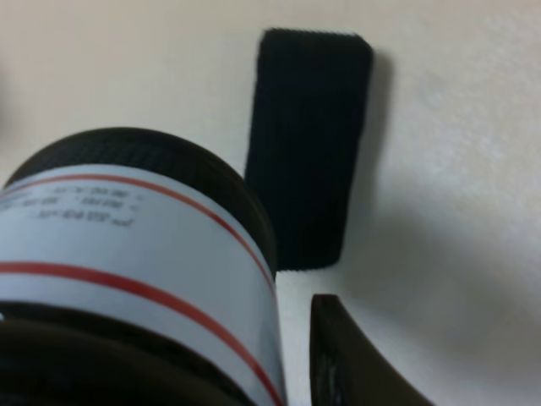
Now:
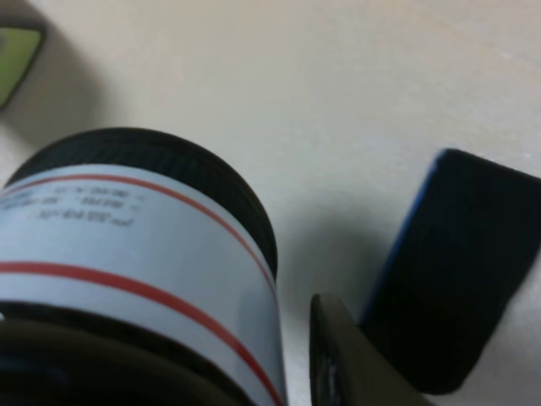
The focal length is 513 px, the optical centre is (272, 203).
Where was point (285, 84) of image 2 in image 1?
[126, 24]
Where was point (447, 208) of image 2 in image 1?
[278, 98]
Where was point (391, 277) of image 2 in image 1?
[252, 175]
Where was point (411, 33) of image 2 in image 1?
out of view
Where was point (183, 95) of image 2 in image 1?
[46, 56]
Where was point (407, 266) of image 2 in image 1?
[261, 160]
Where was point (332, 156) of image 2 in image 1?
[182, 80]
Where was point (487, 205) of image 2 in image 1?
[309, 86]
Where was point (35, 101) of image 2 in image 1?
out of view
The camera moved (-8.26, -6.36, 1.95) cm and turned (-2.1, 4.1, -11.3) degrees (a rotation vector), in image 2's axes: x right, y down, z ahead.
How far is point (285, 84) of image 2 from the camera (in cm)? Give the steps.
Same point in image 1: (126, 24)
Lens distortion: small
With the camera's turn undone = (126, 24) rotated by (2.1, -4.1, 11.3) degrees = (125, -31)
Disparity in x = 125 - 285 = -160 px
Pixels from centre = 125 - 272 = -147 px
Depth = (focal length * move right - pixels from centre * move ahead) / disparity = (513 * (-8.26) - (-147) * 1.95) / (-160) = (-4237.38 - (-286.65)) / (-160) = -3950.73 / (-160) = 24.7 cm
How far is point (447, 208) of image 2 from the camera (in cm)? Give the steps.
Same point in image 1: (278, 98)
Lens distortion: small
With the camera's turn undone = (278, 98) rotated by (2.1, -4.1, 11.3) degrees = (264, 78)
Disparity in x = 264 - 447 = -183 px
Pixels from centre = 264 - 272 = -8 px
Depth = (focal length * move right - pixels from centre * move ahead) / disparity = (513 * (-8.26) - (-8) * 1.95) / (-183) = (-4237.38 - (-15.6)) / (-183) = -4221.78 / (-183) = 23.1 cm
